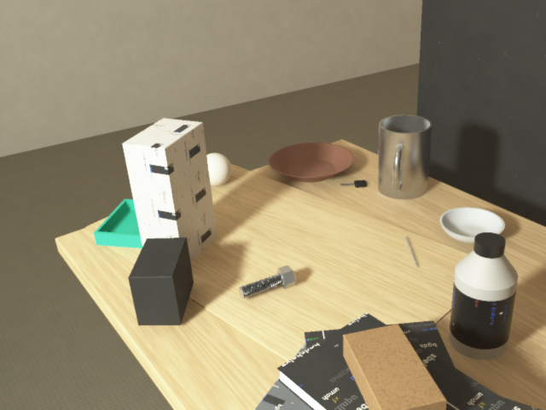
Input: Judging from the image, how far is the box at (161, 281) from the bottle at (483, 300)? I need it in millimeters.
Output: 353 millimetres
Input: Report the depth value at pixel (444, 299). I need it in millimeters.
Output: 749 millimetres
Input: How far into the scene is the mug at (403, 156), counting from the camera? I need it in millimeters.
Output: 949 millimetres
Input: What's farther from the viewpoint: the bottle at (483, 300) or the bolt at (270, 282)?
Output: the bolt
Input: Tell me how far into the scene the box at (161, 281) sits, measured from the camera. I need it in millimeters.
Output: 708 millimetres
